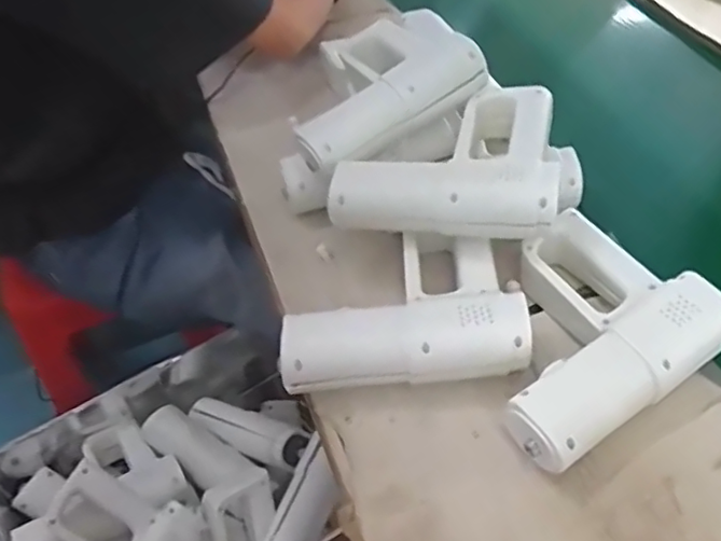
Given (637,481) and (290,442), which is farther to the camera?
(290,442)

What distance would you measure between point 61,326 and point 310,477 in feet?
1.607

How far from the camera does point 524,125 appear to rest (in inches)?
24.73

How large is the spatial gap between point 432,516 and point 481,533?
0.123ft

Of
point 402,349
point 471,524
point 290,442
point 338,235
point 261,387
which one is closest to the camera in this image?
point 471,524

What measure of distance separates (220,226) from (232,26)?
0.374 m

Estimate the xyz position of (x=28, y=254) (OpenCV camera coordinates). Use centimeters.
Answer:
(-45.6, -2.2, 88.5)

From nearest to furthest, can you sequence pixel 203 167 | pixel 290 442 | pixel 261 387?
pixel 290 442
pixel 203 167
pixel 261 387

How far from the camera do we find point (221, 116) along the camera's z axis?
35.63 inches

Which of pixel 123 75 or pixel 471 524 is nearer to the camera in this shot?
pixel 471 524

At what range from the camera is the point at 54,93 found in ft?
3.564

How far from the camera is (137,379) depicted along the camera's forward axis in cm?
97.2

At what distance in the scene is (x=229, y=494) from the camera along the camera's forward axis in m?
0.834

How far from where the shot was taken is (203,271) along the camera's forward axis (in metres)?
0.911

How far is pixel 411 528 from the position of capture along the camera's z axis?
0.472 m

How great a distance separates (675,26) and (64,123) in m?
1.107

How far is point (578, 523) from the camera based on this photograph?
1.518ft

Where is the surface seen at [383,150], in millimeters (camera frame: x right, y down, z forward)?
(25, -129, 680)

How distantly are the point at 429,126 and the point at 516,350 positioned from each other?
0.284 m

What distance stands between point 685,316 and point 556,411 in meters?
0.137

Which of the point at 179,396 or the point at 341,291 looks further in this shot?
the point at 179,396

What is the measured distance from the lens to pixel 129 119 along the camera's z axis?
129.8 centimetres

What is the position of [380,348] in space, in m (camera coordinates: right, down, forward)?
(0.017, 0.064, 0.519)
